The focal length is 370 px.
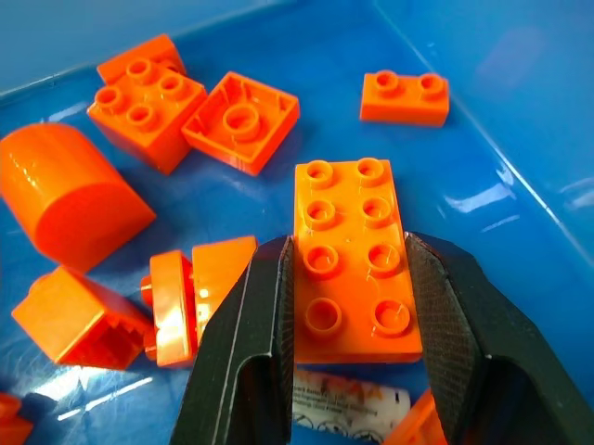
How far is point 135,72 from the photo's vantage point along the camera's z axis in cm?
13.1

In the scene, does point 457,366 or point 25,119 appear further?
point 25,119

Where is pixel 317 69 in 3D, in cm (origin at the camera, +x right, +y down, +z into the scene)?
(1.0, -6.4, 15.3)

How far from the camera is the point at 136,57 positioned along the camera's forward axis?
134mm

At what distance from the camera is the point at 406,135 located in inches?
5.43

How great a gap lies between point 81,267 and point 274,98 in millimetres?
86

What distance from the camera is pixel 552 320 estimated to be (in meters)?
0.108

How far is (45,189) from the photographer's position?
0.096 m

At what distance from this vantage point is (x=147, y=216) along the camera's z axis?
0.400 ft

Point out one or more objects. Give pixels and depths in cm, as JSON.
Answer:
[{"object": "orange two-by-four block", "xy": [355, 250], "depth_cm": 9.8}, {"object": "whitish battery", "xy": [349, 402], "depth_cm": 9.8}]

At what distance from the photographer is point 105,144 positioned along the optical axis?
0.462 feet

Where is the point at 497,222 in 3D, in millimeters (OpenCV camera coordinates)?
(68, 0, 122)

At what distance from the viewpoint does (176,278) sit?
0.101 m

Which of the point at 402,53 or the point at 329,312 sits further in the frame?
the point at 402,53

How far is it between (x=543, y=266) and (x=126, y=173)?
14.6 cm

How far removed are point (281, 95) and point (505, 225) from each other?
0.088 metres

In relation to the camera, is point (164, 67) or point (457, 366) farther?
point (164, 67)

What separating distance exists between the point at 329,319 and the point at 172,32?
143 mm
